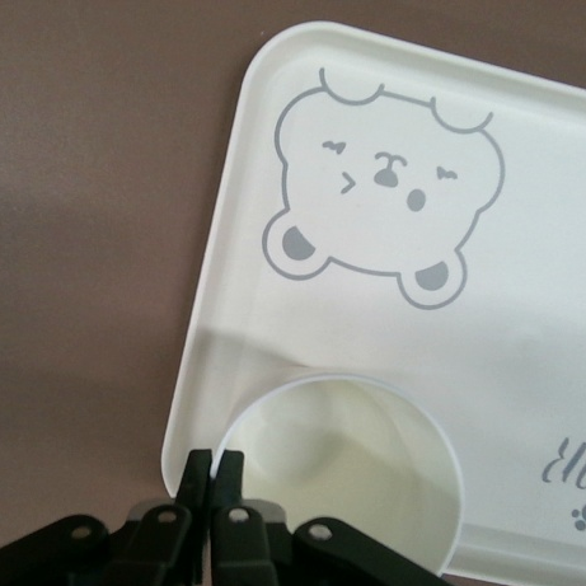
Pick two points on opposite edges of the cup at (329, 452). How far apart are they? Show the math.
True size ≈ 8.0 cm
Opposite edges: (230, 422), (461, 492)
Apparent size = sqrt((461 - 230)^2 + (492 - 422)^2) = 241 px
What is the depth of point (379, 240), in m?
0.218
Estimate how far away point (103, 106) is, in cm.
21.0
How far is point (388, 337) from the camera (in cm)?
22.3
